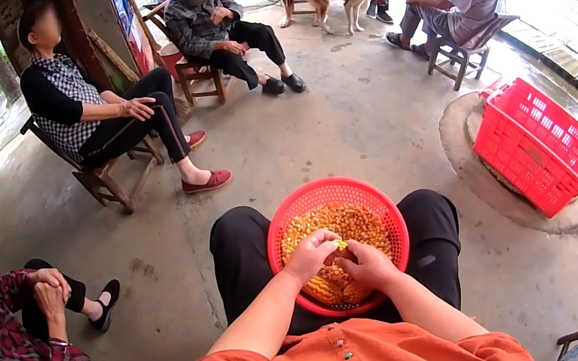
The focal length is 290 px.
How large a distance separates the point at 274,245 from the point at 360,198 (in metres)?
0.247

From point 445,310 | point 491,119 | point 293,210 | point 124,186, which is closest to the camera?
point 445,310

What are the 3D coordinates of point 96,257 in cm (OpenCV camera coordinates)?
(-96.8, 37.6, 116.8)

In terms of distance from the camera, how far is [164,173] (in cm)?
142.4

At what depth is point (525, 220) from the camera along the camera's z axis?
1022 mm

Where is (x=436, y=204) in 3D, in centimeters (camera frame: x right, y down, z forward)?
(33.8, 5.5, 59.9)

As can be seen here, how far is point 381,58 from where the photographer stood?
2012 millimetres

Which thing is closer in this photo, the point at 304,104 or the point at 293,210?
the point at 293,210

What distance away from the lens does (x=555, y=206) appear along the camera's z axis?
89.3 centimetres

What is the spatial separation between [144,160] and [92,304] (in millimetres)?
823

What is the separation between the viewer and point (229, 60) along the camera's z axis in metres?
1.470

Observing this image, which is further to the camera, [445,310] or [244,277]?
[244,277]

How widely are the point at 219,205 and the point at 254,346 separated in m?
0.927

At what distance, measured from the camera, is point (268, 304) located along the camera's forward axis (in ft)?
1.506

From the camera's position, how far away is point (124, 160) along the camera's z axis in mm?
1558

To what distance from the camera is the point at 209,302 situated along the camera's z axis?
984mm

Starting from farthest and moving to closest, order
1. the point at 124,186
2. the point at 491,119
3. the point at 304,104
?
the point at 304,104, the point at 124,186, the point at 491,119

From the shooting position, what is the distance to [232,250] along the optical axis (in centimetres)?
57.9

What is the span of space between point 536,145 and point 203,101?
187.6cm

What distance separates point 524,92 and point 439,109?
0.565 meters

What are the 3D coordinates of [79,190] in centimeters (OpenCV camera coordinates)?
(-131.0, 6.0, 145.0)

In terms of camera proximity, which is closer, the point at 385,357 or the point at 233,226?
the point at 385,357

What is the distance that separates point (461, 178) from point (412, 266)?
90.1cm
